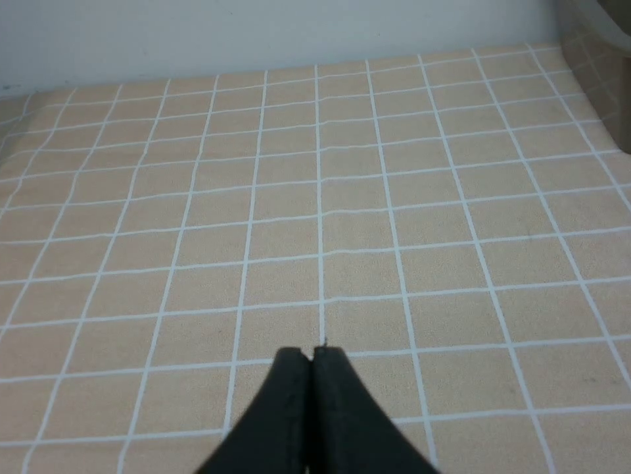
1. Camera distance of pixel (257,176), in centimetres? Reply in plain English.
Pixel (257,176) appears at a camera distance of 44.5cm.
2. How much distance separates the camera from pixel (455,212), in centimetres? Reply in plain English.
The camera is separated from pixel (455,212) by 38.9cm.
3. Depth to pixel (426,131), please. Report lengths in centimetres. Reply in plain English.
Looking through the camera, pixel (426,131) is about 46.5cm away.
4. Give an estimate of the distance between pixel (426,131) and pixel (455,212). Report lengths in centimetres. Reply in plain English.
Between pixel (426,131) and pixel (455,212), the distance is 10.1cm.
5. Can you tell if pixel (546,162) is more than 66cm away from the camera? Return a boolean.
False
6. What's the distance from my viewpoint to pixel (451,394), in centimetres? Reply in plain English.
Pixel (451,394) is at a depth of 28.8cm.
